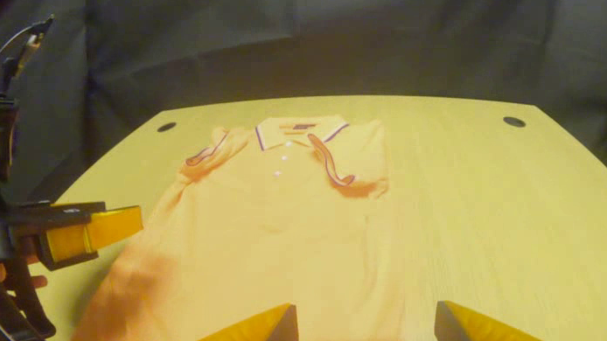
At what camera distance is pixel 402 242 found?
275 mm

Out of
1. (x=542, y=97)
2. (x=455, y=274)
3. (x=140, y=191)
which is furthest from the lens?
(x=542, y=97)

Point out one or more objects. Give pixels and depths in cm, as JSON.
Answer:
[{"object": "shirt", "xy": [258, 233], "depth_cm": 31.5}, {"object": "table", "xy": [530, 216], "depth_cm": 25.8}]

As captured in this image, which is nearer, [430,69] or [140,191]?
[140,191]

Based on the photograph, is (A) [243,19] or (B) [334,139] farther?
(A) [243,19]

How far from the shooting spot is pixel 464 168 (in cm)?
36.5

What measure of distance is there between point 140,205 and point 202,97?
1.628ft

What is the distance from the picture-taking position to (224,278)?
0.264m

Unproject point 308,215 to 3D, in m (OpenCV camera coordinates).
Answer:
(0.005, 0.061, 0.330)

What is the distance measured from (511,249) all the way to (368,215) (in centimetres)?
17.4

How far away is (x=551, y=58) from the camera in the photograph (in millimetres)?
444

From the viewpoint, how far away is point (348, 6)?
549 mm

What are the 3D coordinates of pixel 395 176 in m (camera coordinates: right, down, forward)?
(0.129, 0.008, 0.376)

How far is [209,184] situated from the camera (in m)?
0.409

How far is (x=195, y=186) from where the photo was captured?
16.00 inches

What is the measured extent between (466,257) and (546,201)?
17.5cm

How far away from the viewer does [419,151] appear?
0.422 m

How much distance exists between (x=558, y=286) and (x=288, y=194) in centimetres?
35.4
